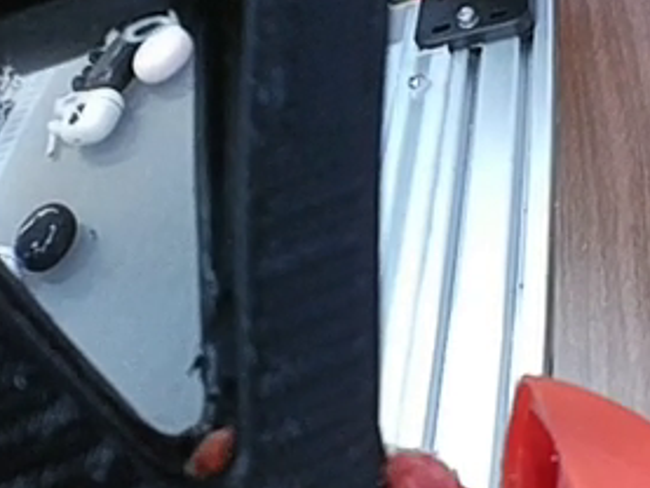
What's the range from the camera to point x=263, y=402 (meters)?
0.051 meters
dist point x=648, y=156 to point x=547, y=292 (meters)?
0.076 meters
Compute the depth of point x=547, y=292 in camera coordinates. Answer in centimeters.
31.4 centimeters
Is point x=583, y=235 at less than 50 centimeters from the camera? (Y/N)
Y
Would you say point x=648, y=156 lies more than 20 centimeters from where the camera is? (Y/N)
Y
